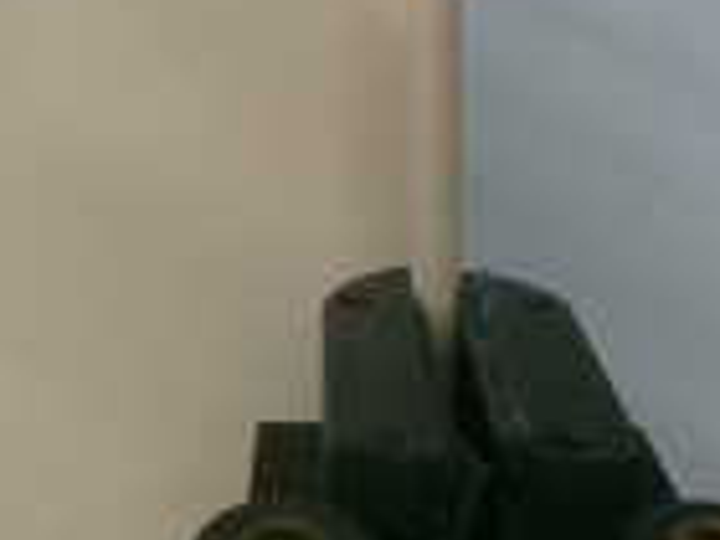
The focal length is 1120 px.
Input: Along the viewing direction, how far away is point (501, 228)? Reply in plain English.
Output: In camera coordinates, point (501, 228) has a depth of 20.9 cm.
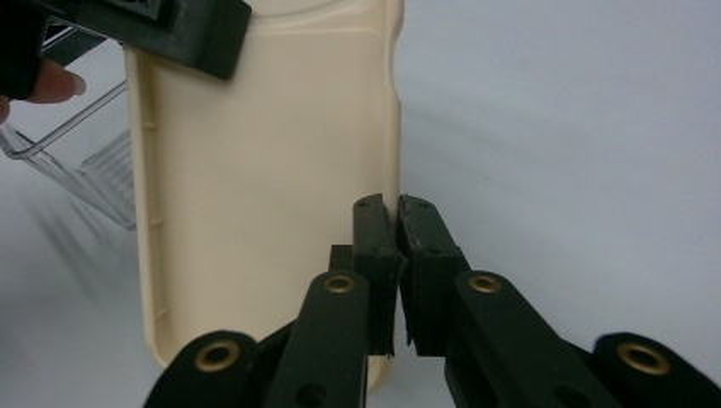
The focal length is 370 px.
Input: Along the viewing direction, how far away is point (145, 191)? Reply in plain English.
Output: In camera coordinates, point (145, 191) has a depth of 9.7 cm.
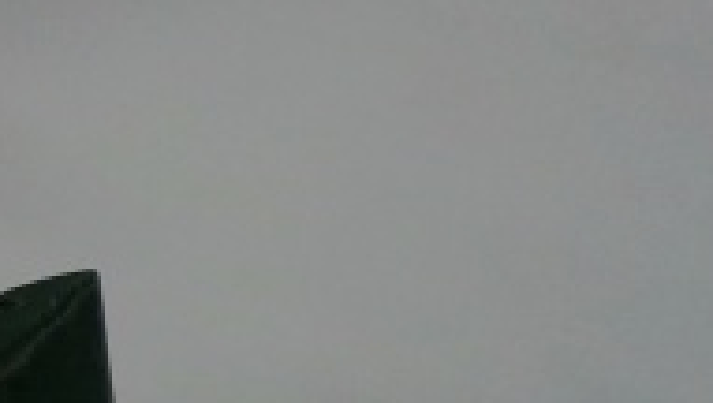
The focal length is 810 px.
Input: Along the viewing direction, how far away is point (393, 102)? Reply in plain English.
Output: In camera coordinates, point (393, 102) has a depth of 27.0 cm.
